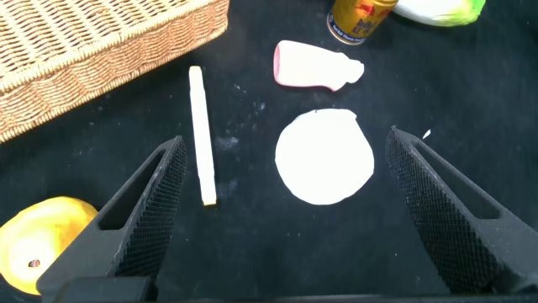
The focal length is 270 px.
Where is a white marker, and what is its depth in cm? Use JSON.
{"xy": [200, 121], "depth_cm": 28.6}
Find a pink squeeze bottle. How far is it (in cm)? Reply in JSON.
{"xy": [308, 66], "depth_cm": 32.3}
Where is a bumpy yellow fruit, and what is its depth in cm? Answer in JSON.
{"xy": [38, 234], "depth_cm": 16.9}
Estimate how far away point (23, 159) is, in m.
0.243
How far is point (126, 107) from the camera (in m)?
0.280
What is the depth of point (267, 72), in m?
0.337
